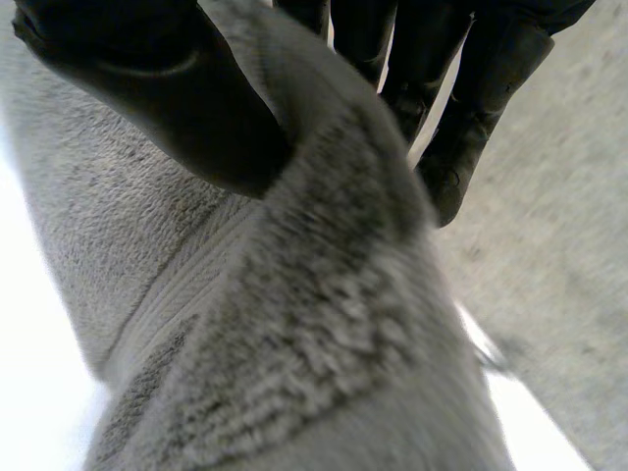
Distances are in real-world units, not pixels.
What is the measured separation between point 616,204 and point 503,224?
143 mm

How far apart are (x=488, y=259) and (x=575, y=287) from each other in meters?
0.124

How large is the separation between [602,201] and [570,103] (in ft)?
0.479

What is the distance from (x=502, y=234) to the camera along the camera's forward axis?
23.98 inches

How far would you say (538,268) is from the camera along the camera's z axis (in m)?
0.580

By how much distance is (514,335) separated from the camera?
60.4cm

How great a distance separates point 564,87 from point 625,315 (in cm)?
32.7

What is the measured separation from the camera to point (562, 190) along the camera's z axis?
21.87 inches

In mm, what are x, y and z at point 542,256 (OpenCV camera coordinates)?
(348, 36, 576)

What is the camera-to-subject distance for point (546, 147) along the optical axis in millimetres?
567

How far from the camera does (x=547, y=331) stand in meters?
0.576

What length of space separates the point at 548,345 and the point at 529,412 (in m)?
0.101

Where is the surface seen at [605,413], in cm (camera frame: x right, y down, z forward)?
(41.2, 25.3, 53.5)

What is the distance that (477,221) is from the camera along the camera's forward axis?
63.2cm

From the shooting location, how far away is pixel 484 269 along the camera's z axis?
0.628m

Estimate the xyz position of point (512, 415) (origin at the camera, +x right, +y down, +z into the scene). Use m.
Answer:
(0.274, 0.249, 0.519)

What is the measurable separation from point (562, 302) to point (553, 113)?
0.277m

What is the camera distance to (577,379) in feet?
1.818
